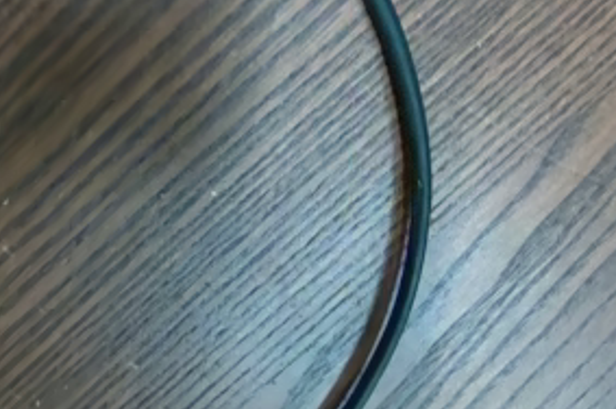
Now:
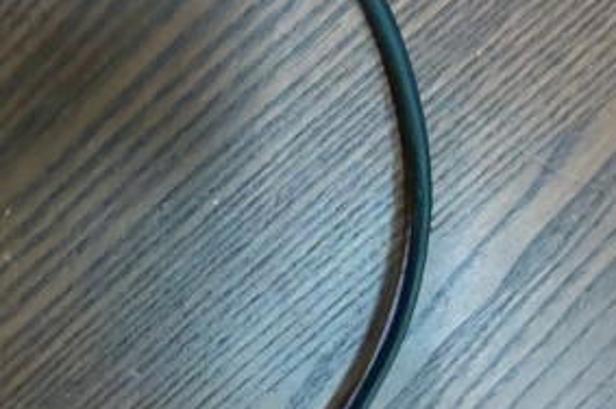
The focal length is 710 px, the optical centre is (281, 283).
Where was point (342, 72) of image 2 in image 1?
[342, 63]
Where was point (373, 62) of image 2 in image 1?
[372, 52]
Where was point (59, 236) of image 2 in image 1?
[58, 226]
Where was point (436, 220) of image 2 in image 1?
[436, 212]
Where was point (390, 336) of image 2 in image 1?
[389, 329]
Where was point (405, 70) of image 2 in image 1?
[405, 61]
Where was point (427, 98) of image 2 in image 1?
[427, 89]
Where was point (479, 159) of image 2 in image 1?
[479, 151]
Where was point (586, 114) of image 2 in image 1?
[586, 106]
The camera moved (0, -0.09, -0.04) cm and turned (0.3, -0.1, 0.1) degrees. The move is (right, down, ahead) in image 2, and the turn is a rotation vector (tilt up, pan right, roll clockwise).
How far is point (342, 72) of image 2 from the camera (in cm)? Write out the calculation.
In image 1: (342, 63)
Lens distortion: small
Corrected for the turn = (342, 63) rotated by (-0.3, 0.1, -0.1) degrees = (343, 67)
Parallax in y = 67 - 72 = -5 px, too small to triangulate
Depth ≈ 14.1 cm
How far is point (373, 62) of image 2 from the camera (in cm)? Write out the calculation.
In image 1: (372, 52)
Lens distortion: small
Corrected for the turn = (372, 52) rotated by (-0.3, 0.1, -0.1) degrees = (373, 56)
Parallax in y = 56 - 62 = -6 px, too small to triangulate
Depth ≈ 14.1 cm
